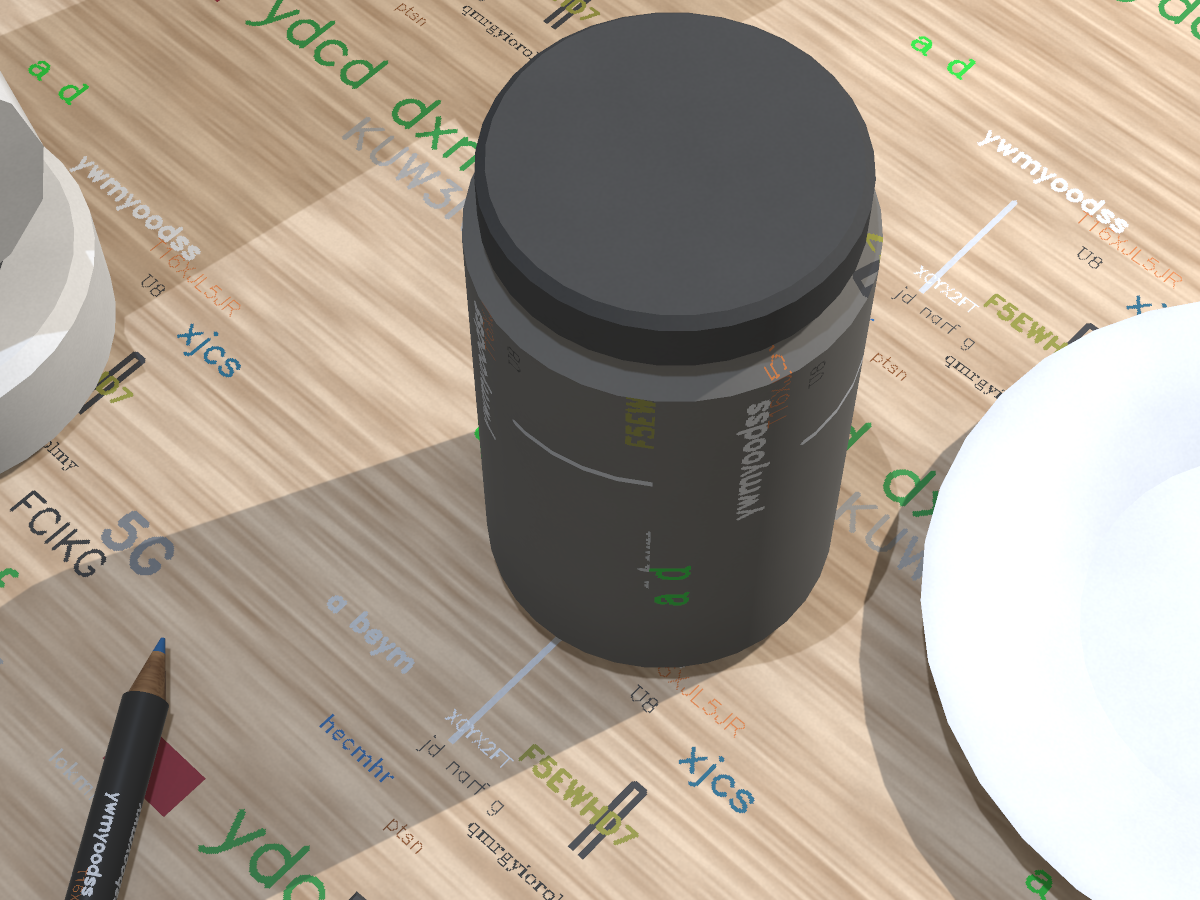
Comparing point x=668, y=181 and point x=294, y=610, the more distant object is point x=294, y=610.
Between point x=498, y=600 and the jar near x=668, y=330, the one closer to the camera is the jar near x=668, y=330.
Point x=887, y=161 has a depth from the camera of 59cm.
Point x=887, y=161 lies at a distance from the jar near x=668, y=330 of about 21cm.
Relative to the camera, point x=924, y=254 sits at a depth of 57cm.
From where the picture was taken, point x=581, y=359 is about 42cm away.
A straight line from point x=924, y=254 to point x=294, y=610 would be 18cm long.
